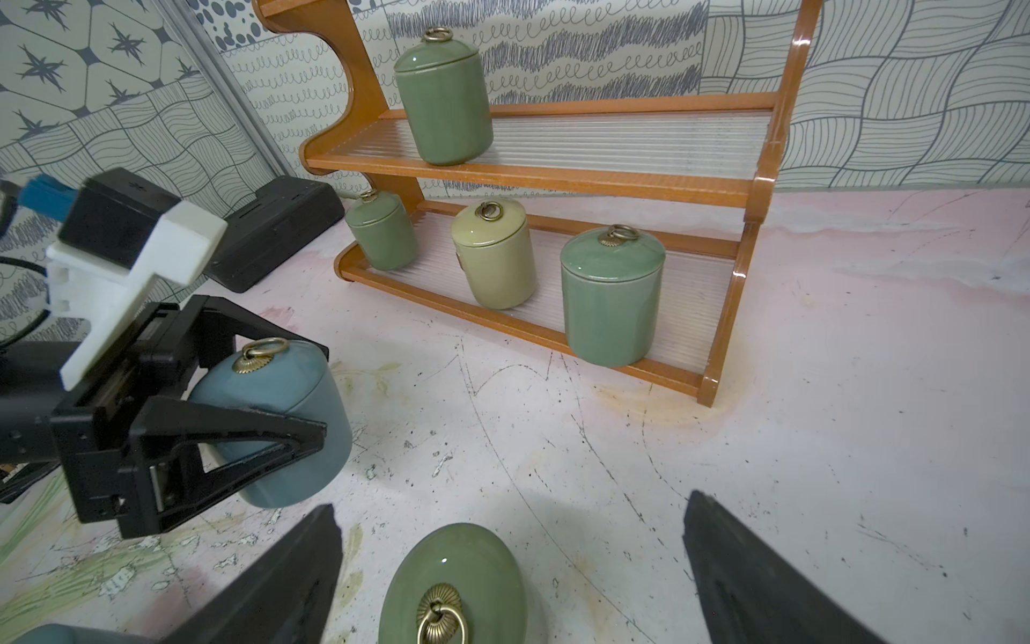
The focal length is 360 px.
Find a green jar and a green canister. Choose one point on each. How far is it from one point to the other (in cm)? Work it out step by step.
Green jar: pixel (377, 220), depth ~ 44.8 cm
Green canister: pixel (488, 226), depth ~ 34.7 cm
Offset in the image plane ~ 14.7 cm
Depth offset = 44.8 - 34.7 = 10.1 cm
Straight-line distance = sqrt(offset in the image plane**2 + depth offset**2) = sqrt(14.7**2 + 10.1**2) = 17.8 cm
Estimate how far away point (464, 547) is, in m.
0.19
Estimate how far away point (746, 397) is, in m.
0.29
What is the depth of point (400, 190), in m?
0.56
